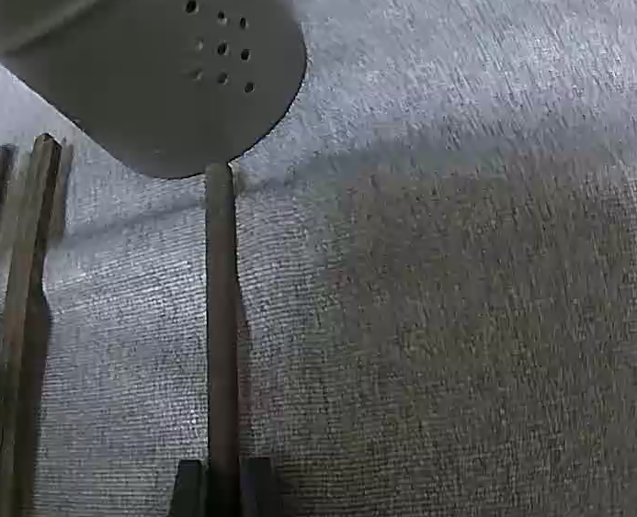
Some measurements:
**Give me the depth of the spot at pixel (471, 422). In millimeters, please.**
113 mm

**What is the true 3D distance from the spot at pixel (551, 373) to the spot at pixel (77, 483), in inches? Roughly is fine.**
5 in

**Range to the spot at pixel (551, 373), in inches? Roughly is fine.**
4 in

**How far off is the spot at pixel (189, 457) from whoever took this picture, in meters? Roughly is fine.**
0.13 m

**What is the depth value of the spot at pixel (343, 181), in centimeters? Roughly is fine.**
15 cm

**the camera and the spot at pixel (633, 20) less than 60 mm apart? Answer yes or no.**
no

